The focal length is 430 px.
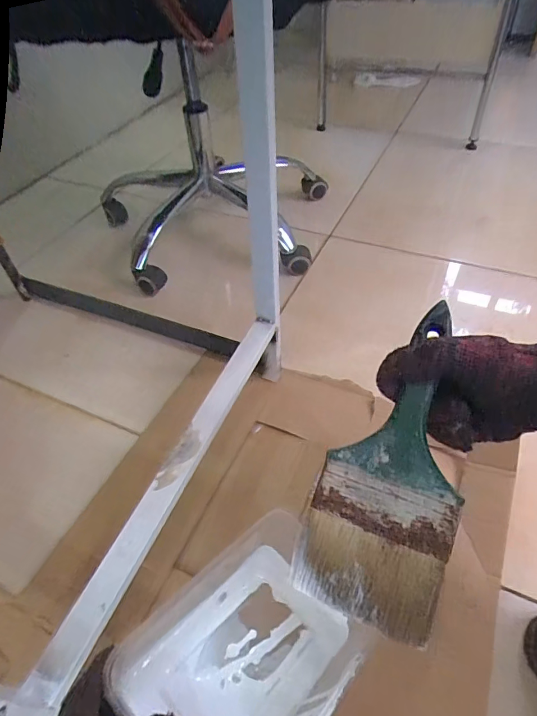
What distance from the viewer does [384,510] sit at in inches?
11.91

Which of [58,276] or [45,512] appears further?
[58,276]

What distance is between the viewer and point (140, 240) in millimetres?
852

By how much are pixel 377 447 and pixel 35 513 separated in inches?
19.15

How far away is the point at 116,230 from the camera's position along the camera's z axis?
1070 millimetres

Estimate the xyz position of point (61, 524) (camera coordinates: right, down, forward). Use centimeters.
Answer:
(-27.1, 21.8, 56.8)

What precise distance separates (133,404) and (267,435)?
0.233m

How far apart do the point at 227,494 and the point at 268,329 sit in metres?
0.231

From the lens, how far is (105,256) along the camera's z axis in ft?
3.431

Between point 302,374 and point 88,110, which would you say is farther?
point 88,110

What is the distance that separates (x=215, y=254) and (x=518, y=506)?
678mm

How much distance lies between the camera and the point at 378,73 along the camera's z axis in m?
1.207

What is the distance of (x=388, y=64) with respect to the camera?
1129 millimetres

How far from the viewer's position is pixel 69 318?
825 mm

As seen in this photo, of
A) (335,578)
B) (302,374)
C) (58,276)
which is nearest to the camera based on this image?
(335,578)

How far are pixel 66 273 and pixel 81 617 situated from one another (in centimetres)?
64.1

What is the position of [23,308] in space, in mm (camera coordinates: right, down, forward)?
(-480, -98, 851)

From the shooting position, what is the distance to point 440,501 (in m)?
0.294

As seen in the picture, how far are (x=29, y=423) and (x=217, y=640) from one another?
1.589ft

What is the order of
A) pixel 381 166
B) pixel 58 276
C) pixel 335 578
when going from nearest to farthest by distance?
pixel 335 578 → pixel 58 276 → pixel 381 166

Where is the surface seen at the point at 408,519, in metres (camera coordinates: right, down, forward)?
(0.095, 0.110, 0.296)

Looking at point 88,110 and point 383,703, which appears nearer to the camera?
point 383,703

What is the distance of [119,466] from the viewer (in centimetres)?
59.7
